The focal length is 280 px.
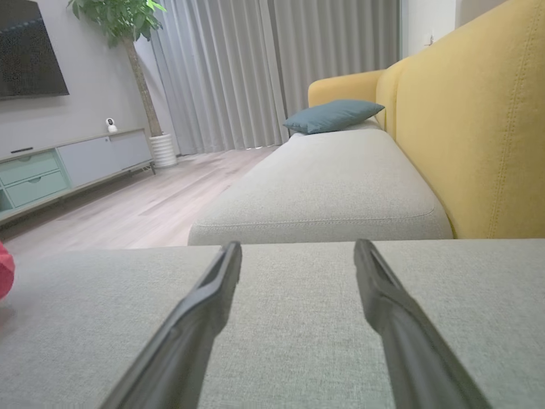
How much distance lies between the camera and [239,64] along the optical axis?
359.9cm

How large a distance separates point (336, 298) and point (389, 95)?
5.072ft

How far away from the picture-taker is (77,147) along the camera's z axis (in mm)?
2341

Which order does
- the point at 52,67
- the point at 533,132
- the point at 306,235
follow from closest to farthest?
the point at 533,132 < the point at 306,235 < the point at 52,67

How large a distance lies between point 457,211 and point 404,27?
9.980 ft

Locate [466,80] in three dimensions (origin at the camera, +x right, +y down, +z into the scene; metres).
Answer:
(0.332, -0.213, 0.464)

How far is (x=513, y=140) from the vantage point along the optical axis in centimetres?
36.5

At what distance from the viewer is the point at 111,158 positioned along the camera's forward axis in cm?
265.8

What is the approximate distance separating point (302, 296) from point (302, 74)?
3636 millimetres

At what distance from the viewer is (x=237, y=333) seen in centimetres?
22.7

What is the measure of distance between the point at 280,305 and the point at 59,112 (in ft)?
10.221

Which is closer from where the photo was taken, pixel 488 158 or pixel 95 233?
pixel 488 158

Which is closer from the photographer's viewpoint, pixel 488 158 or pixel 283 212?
pixel 488 158

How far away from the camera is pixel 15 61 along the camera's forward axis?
7.185 feet

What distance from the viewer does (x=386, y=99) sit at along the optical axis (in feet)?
5.208

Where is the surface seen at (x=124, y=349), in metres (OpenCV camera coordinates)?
(-0.126, 0.123, 0.236)

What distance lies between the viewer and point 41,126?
2.432m

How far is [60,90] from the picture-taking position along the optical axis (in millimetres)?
2521

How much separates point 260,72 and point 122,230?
8.817ft

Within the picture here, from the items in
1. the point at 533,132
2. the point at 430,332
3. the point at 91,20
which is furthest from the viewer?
the point at 91,20

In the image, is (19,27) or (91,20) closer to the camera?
(19,27)

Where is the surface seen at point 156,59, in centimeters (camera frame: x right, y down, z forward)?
(-146.8, -184.0, 380.3)

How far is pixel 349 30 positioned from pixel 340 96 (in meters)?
1.125
